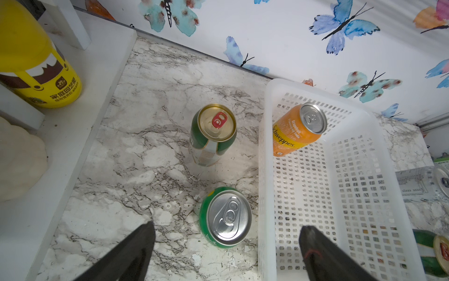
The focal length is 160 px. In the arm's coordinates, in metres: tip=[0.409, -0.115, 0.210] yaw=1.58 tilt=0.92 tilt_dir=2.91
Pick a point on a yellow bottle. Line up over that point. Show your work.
Yellow bottle: at (45, 72)
Going straight down, the gripper lands at: (204, 225)
Gap right in the image ≈ -0.206 m
Gap up in the image ≈ 0.167 m
Image right, in the arm's axes = (cos(yaw), sin(yaw)) = (cos(1.58), sin(1.58)) = (-0.009, 1.000)
Image up, in the arm's axes = (-sin(yaw), cos(yaw)) = (-1.000, -0.009)
Move = gap right * image right + gap up * image up = -0.206 * (-0.009, 1.000) + 0.167 * (-1.000, -0.009) = (-0.165, -0.208) m
Goal = tip + move = (0.409, -0.115) + (-0.165, -0.208) = (0.244, -0.323) m
Distance to move = sqrt((-0.165)^2 + (-0.208)^2) = 0.265 m
Lined up to begin with (within 0.02 m)? 0.265 >= 0.02, so no
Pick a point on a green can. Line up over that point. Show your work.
Green can: at (225, 216)
Going straight down, the gripper lands at: (204, 225)
Gap right in the image ≈ 0.022 m
Gap up in the image ≈ 0.009 m
Image right, in the arm's axes = (cos(yaw), sin(yaw)) = (cos(1.58), sin(1.58)) = (-0.009, 1.000)
Image up, in the arm's axes = (-sin(yaw), cos(yaw)) = (-1.000, -0.009)
Move = gap right * image right + gap up * image up = 0.022 * (-0.009, 1.000) + 0.009 * (-1.000, -0.009) = (-0.009, 0.022) m
Goal = tip + move = (0.409, -0.115) + (-0.009, 0.022) = (0.400, -0.093) m
Distance to move = sqrt((-0.009)^2 + 0.022^2) = 0.024 m
Lined up to begin with (within 0.02 m)? 0.024 >= 0.02, so no
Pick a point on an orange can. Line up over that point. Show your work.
Orange can: at (300, 127)
Going straight down, the gripper lands at: (204, 225)
Gap right in the image ≈ 0.143 m
Gap up in the image ≈ 0.128 m
Image right, in the arm's axes = (cos(yaw), sin(yaw)) = (cos(1.58), sin(1.58)) = (-0.009, 1.000)
Image up, in the arm's axes = (-sin(yaw), cos(yaw)) = (-1.000, -0.009)
Move = gap right * image right + gap up * image up = 0.143 * (-0.009, 1.000) + 0.128 * (-1.000, -0.009) = (-0.129, 0.142) m
Goal = tip + move = (0.409, -0.115) + (-0.129, 0.142) = (0.280, 0.027) m
Distance to move = sqrt((-0.129)^2 + 0.142^2) = 0.192 m
Lined up to begin with (within 0.02 m)? 0.192 >= 0.02, so no
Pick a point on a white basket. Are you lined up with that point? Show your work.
White basket: at (331, 185)
Going straight down, the gripper lands at: (204, 225)
Gap right in the image ≈ 0.309 m
Gap up in the image ≈ 0.068 m
Image right, in the arm's axes = (cos(yaw), sin(yaw)) = (cos(1.58), sin(1.58)) = (-0.009, 1.000)
Image up, in the arm's axes = (-sin(yaw), cos(yaw)) = (-1.000, -0.009)
Move = gap right * image right + gap up * image up = 0.309 * (-0.009, 1.000) + 0.068 * (-1.000, -0.009) = (-0.071, 0.308) m
Goal = tip + move = (0.409, -0.115) + (-0.071, 0.308) = (0.338, 0.193) m
Distance to move = sqrt((-0.071)^2 + 0.308^2) = 0.316 m
Lined up (within 0.02 m)? 0.316 >= 0.02, so no
